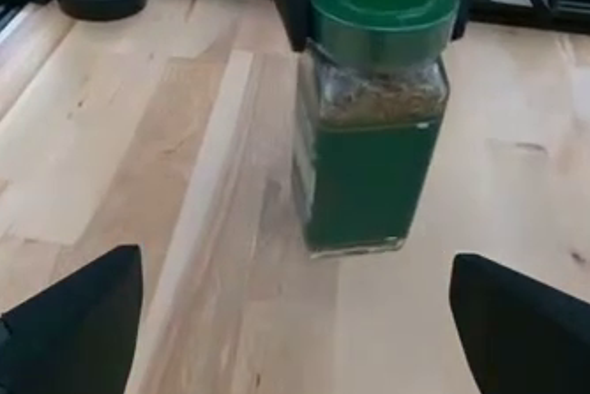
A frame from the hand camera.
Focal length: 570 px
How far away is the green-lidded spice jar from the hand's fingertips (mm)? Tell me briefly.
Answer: Estimated at 84 millimetres.
